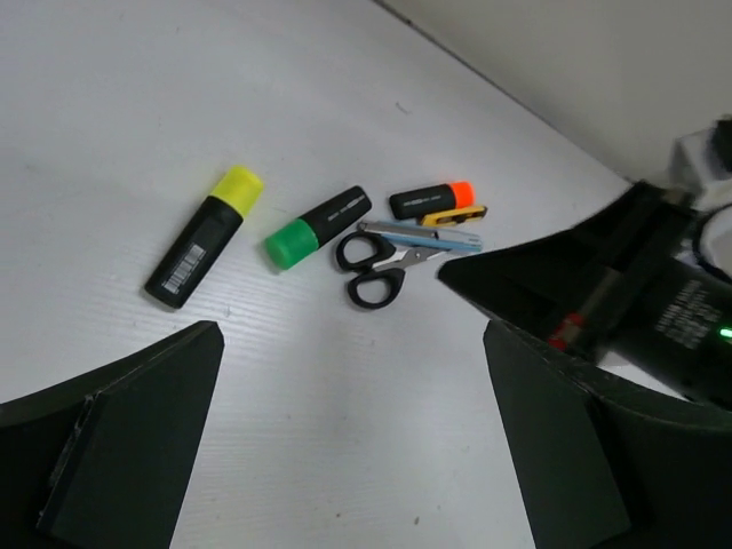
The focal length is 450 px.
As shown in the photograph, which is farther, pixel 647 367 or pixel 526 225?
pixel 526 225

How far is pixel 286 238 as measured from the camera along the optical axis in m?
0.31

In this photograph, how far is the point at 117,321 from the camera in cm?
24.7

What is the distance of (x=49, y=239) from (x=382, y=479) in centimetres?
26.1

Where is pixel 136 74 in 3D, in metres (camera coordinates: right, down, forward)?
(-0.153, -0.135, 0.291)

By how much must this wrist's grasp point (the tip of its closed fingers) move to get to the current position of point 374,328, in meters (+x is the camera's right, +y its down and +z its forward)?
(0.010, 0.022, 0.206)

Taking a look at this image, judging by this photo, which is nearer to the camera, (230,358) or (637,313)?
(637,313)

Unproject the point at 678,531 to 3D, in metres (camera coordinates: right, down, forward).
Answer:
(0.044, 0.036, 0.063)

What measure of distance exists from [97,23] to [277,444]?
0.961 ft

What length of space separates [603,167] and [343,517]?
0.67m

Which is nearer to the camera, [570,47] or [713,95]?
[570,47]

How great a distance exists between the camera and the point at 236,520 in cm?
25.8

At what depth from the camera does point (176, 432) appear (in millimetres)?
116

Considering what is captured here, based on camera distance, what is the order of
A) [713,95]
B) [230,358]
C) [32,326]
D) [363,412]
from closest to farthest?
[32,326] < [230,358] < [363,412] < [713,95]

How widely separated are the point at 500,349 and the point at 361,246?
9.48 inches

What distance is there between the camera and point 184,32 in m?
0.32

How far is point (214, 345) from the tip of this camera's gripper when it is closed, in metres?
0.04

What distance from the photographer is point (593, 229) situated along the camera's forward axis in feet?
0.76

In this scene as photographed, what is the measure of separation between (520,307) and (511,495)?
24.1cm

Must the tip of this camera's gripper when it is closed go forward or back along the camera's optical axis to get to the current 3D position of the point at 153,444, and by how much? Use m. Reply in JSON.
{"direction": "back", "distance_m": 0.046}

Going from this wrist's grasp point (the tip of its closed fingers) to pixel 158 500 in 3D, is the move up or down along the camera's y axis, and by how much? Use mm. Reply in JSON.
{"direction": "down", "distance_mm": 37}

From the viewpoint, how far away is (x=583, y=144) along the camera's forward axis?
0.70 m

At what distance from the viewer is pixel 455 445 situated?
1.231 feet

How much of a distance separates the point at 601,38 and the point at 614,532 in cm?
61.0

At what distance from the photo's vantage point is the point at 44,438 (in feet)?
0.23

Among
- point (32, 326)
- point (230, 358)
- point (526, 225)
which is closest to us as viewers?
point (32, 326)

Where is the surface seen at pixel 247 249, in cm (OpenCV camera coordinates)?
(-8.3, -2.1, 30.6)
